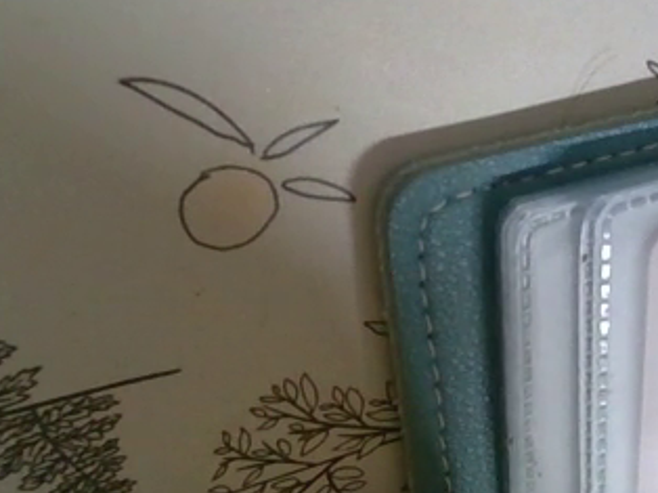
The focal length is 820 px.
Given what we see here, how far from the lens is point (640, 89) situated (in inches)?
3.29

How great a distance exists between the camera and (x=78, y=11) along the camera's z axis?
0.211 ft

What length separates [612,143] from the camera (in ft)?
0.265

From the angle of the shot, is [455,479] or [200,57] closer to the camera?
[200,57]

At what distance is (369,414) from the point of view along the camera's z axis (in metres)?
0.087

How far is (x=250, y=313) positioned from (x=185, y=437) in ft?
0.045

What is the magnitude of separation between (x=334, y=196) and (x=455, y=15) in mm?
20

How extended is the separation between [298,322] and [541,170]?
2.8 centimetres

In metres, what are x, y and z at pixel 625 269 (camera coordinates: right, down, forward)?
(0.030, 0.002, 0.080)

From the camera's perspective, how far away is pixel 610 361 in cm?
8.3

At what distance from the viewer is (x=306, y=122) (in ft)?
0.240

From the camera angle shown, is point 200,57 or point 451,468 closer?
point 200,57

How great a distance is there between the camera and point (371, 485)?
90mm

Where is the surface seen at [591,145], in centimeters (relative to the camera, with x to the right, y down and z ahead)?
(2.7, -1.0, 8.0)

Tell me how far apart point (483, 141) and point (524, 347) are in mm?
21

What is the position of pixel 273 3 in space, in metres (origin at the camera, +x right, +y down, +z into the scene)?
(-0.004, -0.020, 0.069)

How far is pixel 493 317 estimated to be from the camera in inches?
3.24

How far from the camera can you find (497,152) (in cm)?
7.8

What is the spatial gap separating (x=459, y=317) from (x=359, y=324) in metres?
0.010
